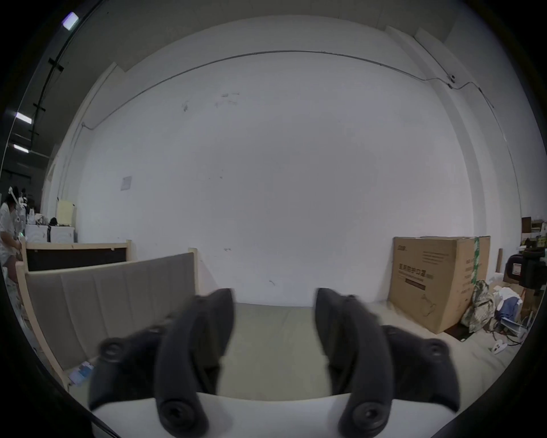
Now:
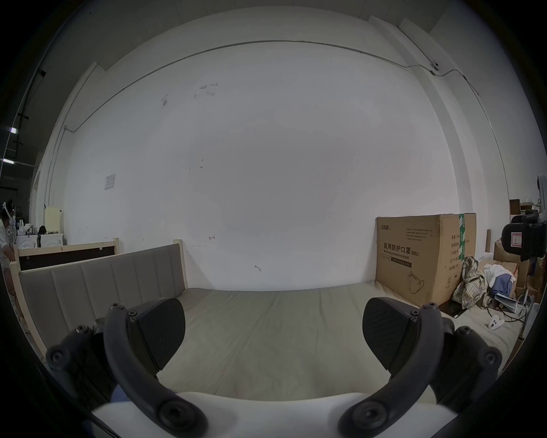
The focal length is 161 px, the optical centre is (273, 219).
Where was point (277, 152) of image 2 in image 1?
[298, 167]
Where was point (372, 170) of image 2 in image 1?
[392, 189]
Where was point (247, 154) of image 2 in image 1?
[268, 167]
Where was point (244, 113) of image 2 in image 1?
[266, 124]
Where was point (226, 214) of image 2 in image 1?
[244, 227]
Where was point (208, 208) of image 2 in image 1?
[226, 219]
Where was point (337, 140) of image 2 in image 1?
[358, 157]
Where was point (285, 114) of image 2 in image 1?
[307, 127]
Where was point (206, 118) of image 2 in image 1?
[227, 127]
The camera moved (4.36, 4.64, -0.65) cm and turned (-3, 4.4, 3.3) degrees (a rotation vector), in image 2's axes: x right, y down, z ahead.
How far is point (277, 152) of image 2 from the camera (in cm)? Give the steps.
Match in image 1: (298, 167)
Lens distortion: small
Without the rotation = (298, 167) rotated by (3, -4.4, -3.3) degrees = (283, 157)
Disparity in x = 283 − 277 = 6 px, too small to triangulate
Depth ≈ 112.9 cm
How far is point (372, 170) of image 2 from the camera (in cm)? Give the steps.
Match in image 1: (392, 189)
Lens distortion: too large to triangulate
Depth ≈ 110.0 cm
